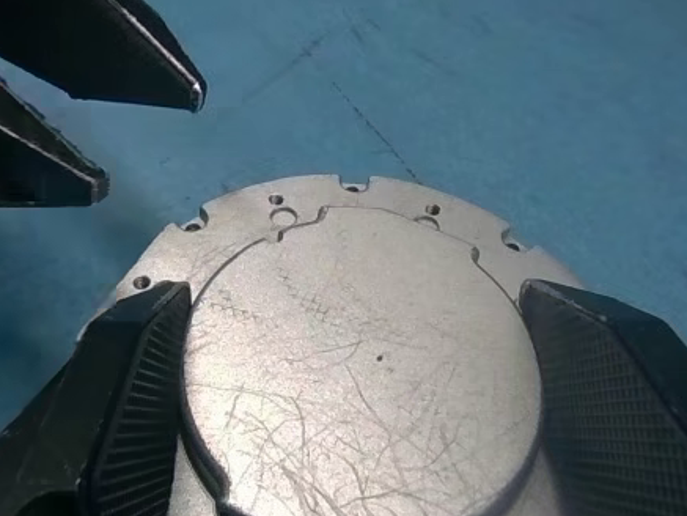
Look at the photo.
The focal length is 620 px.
<question>Tell me how far into the scene the spot at pixel (356, 16) sits, measured from the camera. (Unit: centimetres)</question>
<answer>24.2</answer>
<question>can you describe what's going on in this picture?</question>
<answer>a round silvery metal part with notches and small holes along its rim sits between two dark, ridged gripper jaws. the surface behind it is blue with a few dark scuffs, and two more dark pointed pieces poke in at the upper left.</answer>
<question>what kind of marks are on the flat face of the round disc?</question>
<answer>lots of thin scratches</answer>
<question>Is the spot at pixel (236, 298) in excess of 18 centimetres from the lens?</question>
<answer>no</answer>
<question>Which of the spot at pixel (681, 172) or the point at (362, 383) is the shorter distance from the camera?</question>
<answer>point at (362, 383)</answer>
<question>Report the depth value at the spot at pixel (244, 348). (Unit: centimetres)</question>
<answer>9.7</answer>
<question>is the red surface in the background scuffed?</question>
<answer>it's scuffed, but it's blue, not red</answer>
